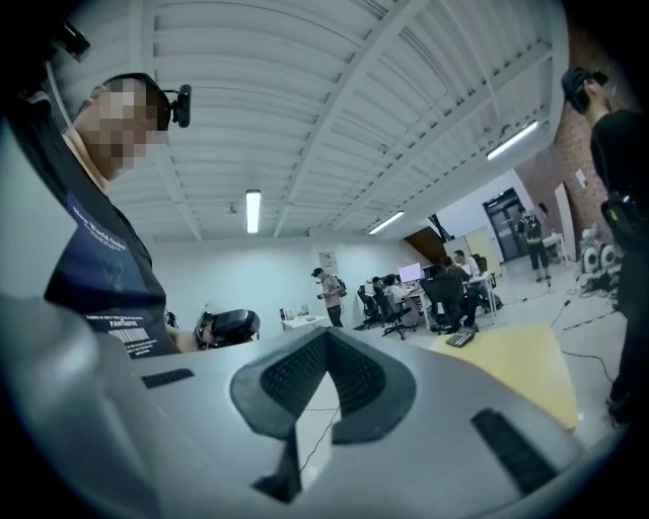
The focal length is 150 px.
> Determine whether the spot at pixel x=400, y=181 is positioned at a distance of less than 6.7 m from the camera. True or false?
True.
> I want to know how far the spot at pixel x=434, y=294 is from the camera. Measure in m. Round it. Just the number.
1.8
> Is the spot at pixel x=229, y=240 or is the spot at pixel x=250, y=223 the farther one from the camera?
spot at pixel x=229, y=240
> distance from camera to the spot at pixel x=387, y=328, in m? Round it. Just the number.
2.9
